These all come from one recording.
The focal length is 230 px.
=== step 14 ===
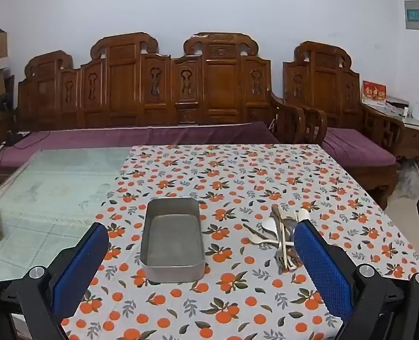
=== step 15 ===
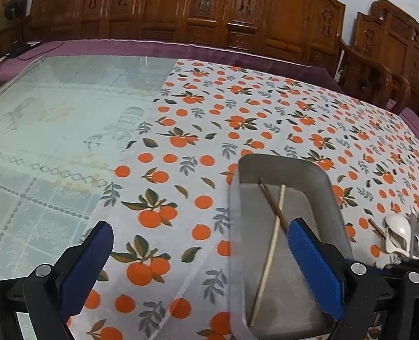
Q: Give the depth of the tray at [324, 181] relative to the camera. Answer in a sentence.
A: Seen from the camera, the tray at [324, 181] lies at a depth of 26.9 centimetres.
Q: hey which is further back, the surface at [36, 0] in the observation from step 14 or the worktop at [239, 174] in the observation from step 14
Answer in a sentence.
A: Comparing how far the surface at [36, 0] in the observation from step 14 and the worktop at [239, 174] in the observation from step 14 are from the camera, the farther is the surface at [36, 0] in the observation from step 14.
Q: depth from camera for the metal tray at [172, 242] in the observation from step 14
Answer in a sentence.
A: Relative to the camera, the metal tray at [172, 242] in the observation from step 14 sits at a depth of 49.2 centimetres.
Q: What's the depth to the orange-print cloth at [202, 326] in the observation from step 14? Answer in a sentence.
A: The distance between the lens and the orange-print cloth at [202, 326] in the observation from step 14 is 32.1 centimetres.
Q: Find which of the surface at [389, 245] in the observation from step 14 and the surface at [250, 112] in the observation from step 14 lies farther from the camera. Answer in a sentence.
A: Ranking the surface at [389, 245] in the observation from step 14 and the surface at [250, 112] in the observation from step 14 by depth, the farther comes out as the surface at [250, 112] in the observation from step 14.
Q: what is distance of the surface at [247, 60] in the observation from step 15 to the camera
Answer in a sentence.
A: The surface at [247, 60] in the observation from step 15 is at a depth of 101.1 centimetres.
